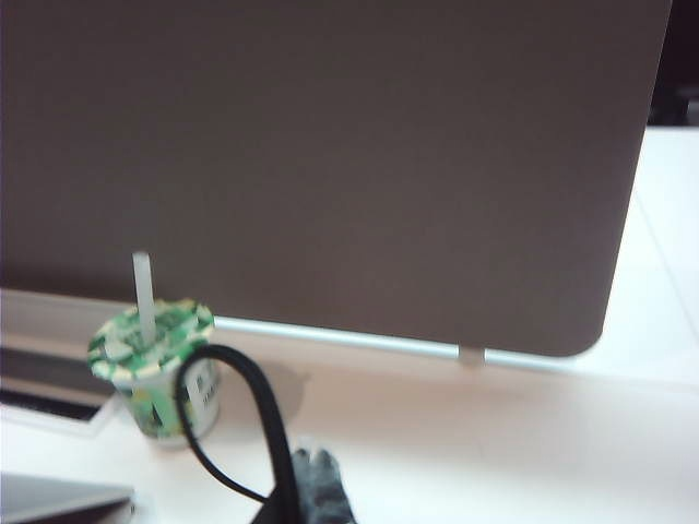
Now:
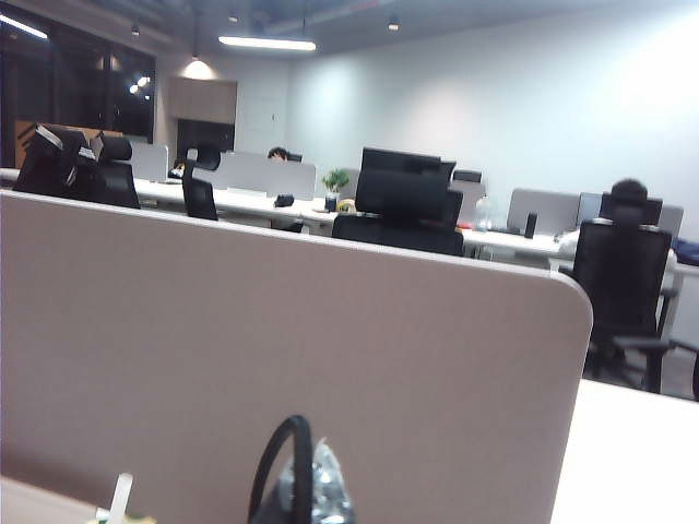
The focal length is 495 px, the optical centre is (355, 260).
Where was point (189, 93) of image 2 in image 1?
out of view
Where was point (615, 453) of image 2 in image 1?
[685, 194]
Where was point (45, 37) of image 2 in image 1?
out of view
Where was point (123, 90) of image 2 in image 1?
out of view
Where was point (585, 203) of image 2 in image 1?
out of view
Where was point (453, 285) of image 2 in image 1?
out of view
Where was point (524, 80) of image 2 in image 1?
out of view
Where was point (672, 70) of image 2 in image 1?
out of view
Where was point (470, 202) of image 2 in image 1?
out of view
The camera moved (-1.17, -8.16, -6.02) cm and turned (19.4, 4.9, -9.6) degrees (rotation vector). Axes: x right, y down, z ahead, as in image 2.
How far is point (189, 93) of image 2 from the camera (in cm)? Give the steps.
In image 1: out of view, so can't triangulate
Depth ≈ 654.5 cm
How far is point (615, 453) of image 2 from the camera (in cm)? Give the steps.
In image 1: (685, 194)
Lens distortion: small
Corrected for the turn = (685, 194) rotated by (-19.4, -4.9, 9.6) degrees = (628, 414)
Disparity in y = 414 - 453 = -39 px
Pixels from centre = 414 - 260 = 154 px
Depth = (focal length × move down - pixels from centre × move ahead) / disparity = (495 × (-8.16) - 154 × (-6.02)) / (-39) = (-4039.2 - (-927.08)) / (-39) = -3112.12 / (-39) = 79.8 cm
